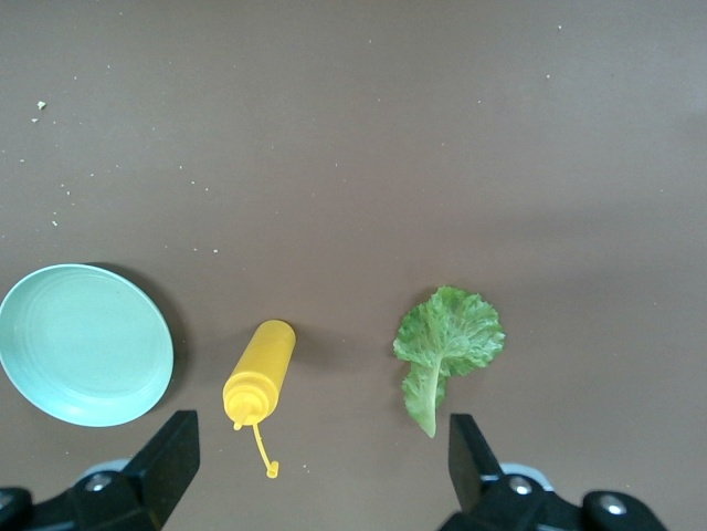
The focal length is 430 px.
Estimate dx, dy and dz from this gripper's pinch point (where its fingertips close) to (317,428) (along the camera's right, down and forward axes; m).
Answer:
(-0.038, 0.140, 0.366)

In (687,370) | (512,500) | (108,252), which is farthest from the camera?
(687,370)

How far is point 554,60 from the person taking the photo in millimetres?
426

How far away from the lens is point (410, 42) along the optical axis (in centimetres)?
42.2

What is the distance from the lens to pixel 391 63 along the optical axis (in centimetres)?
42.7

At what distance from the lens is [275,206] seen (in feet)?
1.516

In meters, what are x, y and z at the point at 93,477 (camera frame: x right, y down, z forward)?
(-0.066, 0.053, 0.106)

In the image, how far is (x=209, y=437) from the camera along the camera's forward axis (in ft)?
1.752

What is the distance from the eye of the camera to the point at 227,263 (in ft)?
1.569

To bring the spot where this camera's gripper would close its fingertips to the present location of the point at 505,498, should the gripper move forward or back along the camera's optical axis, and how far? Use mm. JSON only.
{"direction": "back", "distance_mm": 64}

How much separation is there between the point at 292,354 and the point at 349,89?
285 mm

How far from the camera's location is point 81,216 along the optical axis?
1.528ft

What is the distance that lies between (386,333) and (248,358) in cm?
17.1

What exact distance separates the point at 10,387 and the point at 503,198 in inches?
24.59

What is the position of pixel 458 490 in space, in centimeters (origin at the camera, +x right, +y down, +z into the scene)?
(3.2, 7.0, 13.4)

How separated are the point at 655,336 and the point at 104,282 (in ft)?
2.089

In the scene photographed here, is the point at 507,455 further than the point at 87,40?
Yes

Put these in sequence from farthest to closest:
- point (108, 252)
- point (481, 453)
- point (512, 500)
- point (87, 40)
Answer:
1. point (108, 252)
2. point (87, 40)
3. point (481, 453)
4. point (512, 500)

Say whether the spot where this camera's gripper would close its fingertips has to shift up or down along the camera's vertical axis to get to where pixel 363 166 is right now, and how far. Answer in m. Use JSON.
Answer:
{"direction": "up", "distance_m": 0.166}

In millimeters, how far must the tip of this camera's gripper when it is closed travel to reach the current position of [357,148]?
338

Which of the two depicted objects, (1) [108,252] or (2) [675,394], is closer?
(1) [108,252]

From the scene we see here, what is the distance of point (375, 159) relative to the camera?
45.0 cm

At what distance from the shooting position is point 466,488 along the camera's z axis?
0.124 meters

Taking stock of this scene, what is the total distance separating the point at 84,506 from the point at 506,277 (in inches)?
17.74

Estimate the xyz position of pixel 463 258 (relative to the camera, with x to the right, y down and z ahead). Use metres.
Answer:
(0.119, -0.010, 0.476)

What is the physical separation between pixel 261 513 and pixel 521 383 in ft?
1.242
